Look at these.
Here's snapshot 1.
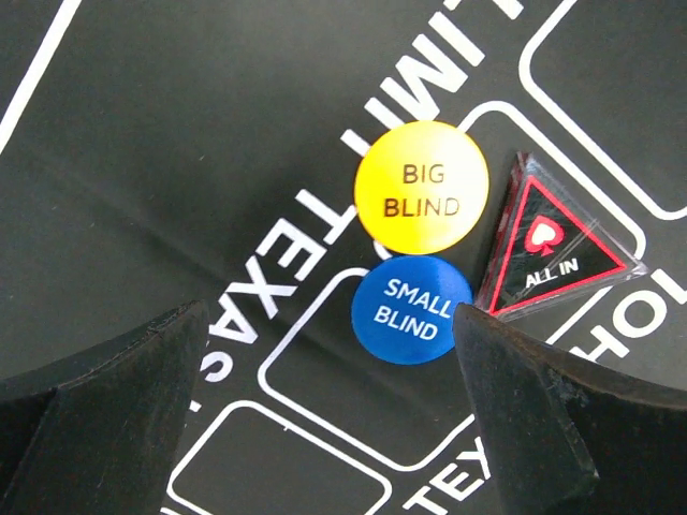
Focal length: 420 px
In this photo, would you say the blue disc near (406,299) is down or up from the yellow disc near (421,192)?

Down.

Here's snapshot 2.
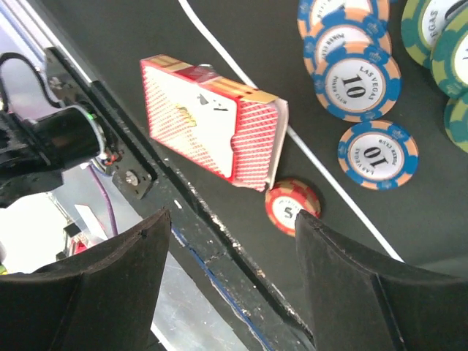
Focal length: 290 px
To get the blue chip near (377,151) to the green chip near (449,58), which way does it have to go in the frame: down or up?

Up.

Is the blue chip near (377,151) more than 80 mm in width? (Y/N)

N.

